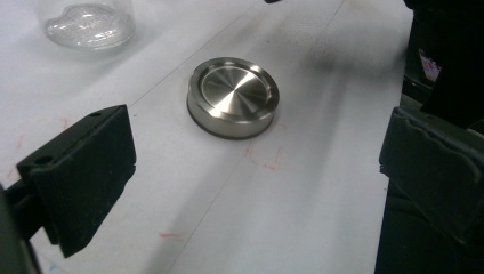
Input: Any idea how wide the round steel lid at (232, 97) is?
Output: 6.7 centimetres.
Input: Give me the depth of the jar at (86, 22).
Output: 22.6 centimetres.
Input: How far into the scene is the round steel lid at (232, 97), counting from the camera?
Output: 18.8 centimetres.
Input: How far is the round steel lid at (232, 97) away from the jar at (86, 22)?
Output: 16.0 centimetres.
